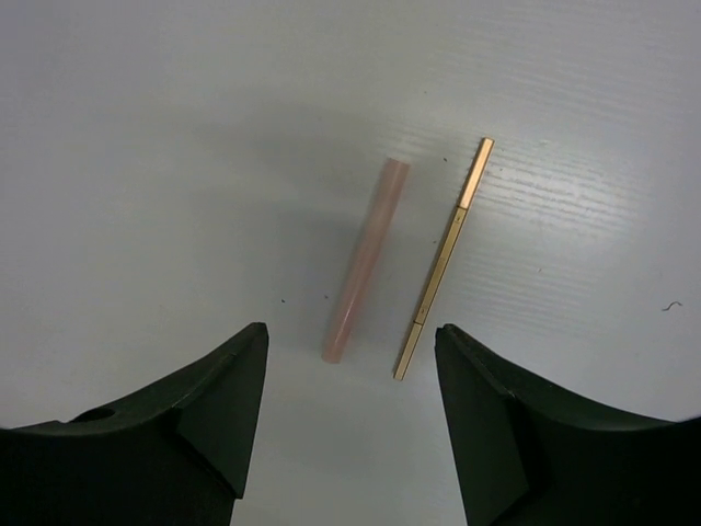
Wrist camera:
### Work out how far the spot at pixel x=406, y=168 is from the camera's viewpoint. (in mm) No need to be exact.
247

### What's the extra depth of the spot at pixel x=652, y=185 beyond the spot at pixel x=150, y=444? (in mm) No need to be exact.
165

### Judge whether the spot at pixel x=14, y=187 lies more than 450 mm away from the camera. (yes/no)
no

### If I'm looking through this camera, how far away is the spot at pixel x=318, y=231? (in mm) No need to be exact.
265

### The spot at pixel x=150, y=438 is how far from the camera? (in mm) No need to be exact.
64

